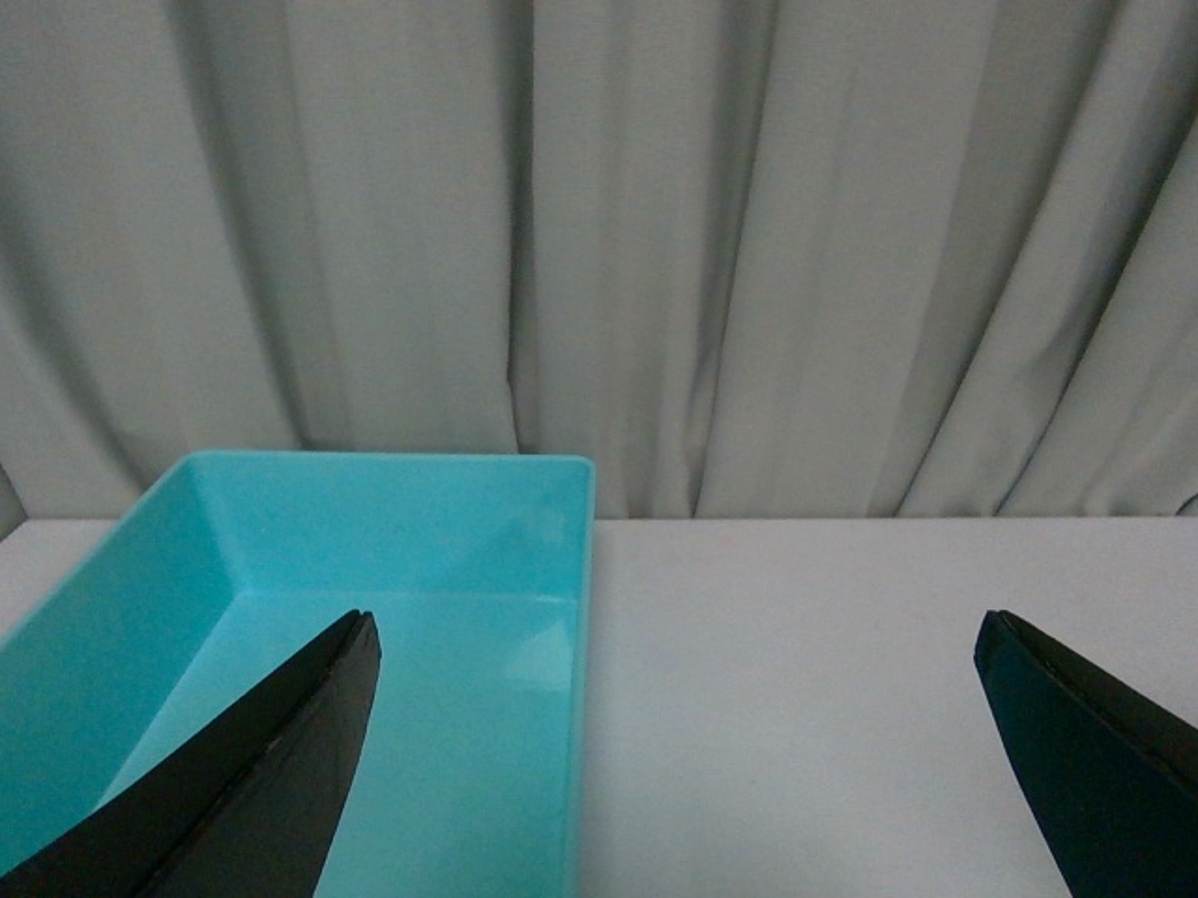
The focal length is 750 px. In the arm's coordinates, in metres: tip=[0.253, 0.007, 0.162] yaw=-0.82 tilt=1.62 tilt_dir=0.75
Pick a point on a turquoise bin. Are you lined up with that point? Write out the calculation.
Turquoise bin: pixel (248, 550)
Where the gripper would land, going straight down: below the picture
Gap right in the picture ~ -0.223 m
Gap up in the picture ~ 0.309 m
Picture right, in the arm's axes = (cos(yaw), sin(yaw)) = (cos(-0.82), sin(-0.82)) = (0.682, -0.731)
Picture up, in the arm's axes = (-sin(yaw), cos(yaw)) = (0.731, 0.682)
Move = gap right * picture right + gap up * picture up = -0.223 * (0.682, -0.731) + 0.309 * (0.731, 0.682) = (0.074, 0.374) m
New position = tip + move = (0.253, 0.007) + (0.074, 0.374) = (0.327, 0.381) m
Distance to move = sqrt(0.074**2 + 0.374**2) = 0.381 m
Lined up (within 0.02 m)? 0.381 >= 0.02, so no
